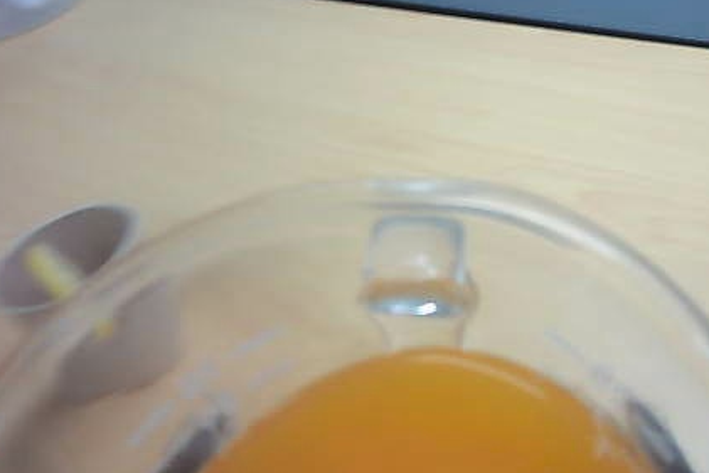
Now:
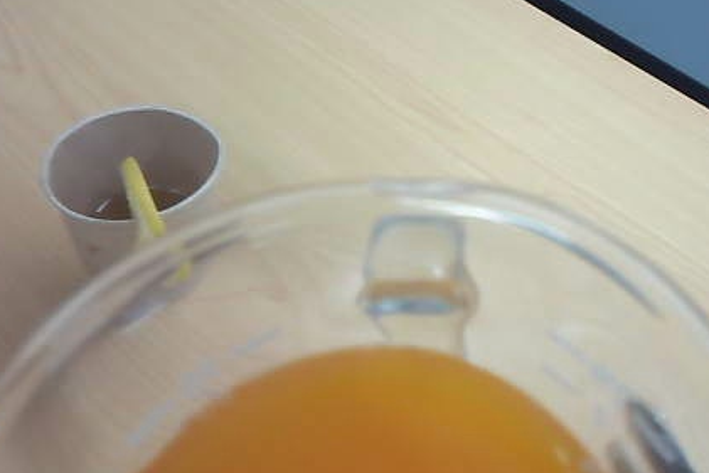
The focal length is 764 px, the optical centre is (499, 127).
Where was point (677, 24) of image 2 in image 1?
[698, 2]
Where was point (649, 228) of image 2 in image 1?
[605, 167]
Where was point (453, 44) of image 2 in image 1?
[399, 78]
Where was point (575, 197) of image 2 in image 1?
[528, 166]
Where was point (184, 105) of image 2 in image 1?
[160, 214]
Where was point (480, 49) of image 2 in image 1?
[425, 73]
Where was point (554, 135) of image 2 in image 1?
[503, 119]
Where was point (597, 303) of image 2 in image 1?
[560, 250]
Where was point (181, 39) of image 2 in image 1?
[154, 163]
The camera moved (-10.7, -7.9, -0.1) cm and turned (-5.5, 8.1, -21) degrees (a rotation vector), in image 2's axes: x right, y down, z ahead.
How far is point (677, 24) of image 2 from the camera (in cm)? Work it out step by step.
Same point in image 1: (698, 2)
Lens distortion: small
With the camera's turn undone = (698, 2) rotated by (5.5, -8.1, 21) degrees = (634, -8)
Disparity in x = 634 - 677 = -43 px
Pixels from centre = 634 - 499 = 135 px
Depth = (focal length * move right - pixels from centre * move ahead) / disparity = (764 * (-10.7) - 135 * (-0.1)) / (-43) = (-8174.8 - (-13.5)) / (-43) = -8161.3 / (-43) = 189.8 cm
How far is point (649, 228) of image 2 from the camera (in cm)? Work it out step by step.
Same point in image 1: (605, 167)
Lens distortion: small
With the camera's turn undone = (605, 167) rotated by (5.5, -8.1, 21) degrees = (491, 111)
Disparity in x = 491 - 649 = -158 px
Pixels from centre = 491 - 499 = -8 px
Depth = (focal length * move right - pixels from centre * move ahead) / disparity = (764 * (-10.7) - (-8) * (-0.1)) / (-158) = (-8174.8 - 0.8) / (-158) = -8175.6 / (-158) = 51.7 cm
